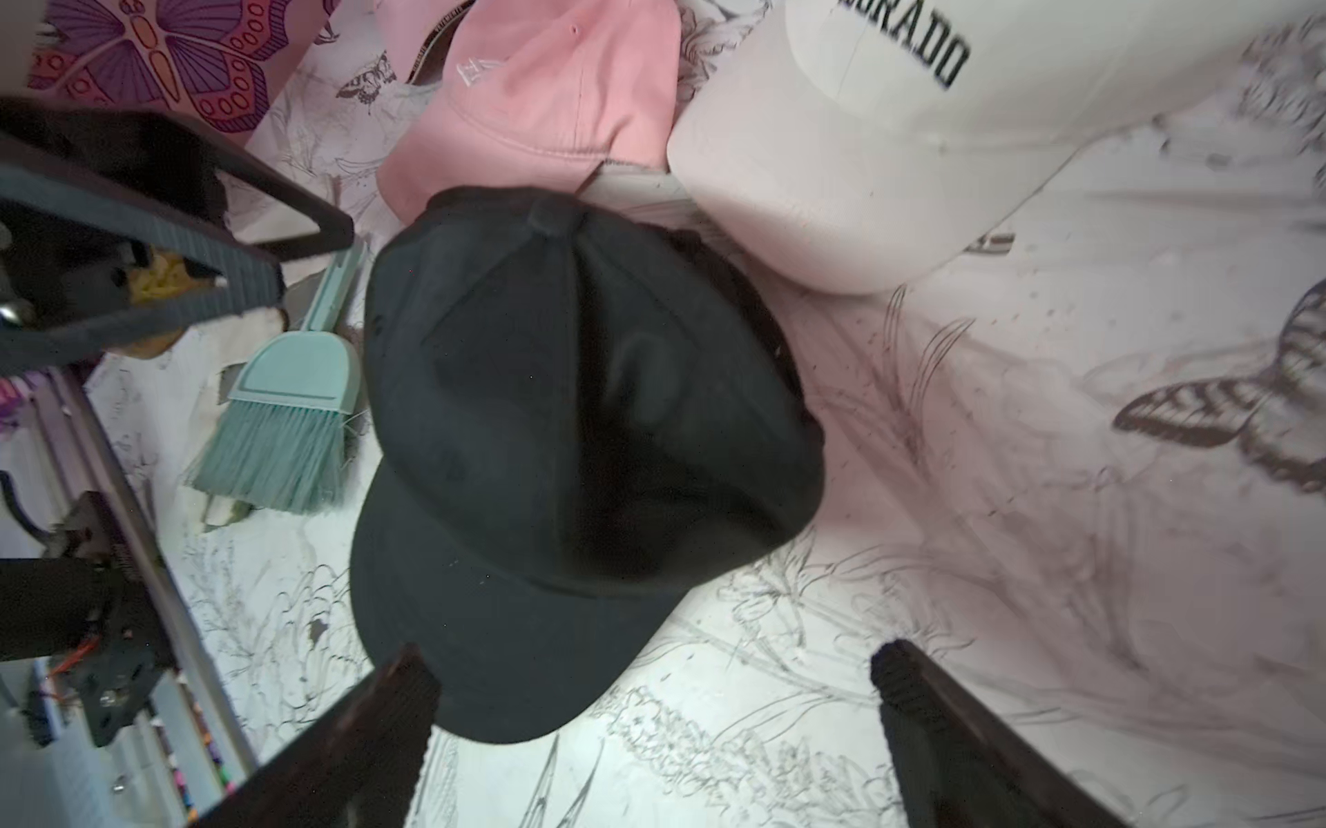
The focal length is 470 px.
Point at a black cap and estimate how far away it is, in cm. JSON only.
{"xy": [601, 435], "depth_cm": 13.8}
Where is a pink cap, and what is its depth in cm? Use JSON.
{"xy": [554, 99], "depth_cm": 26.8}
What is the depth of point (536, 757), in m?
0.22
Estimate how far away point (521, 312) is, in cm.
13.6
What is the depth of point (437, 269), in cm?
14.7
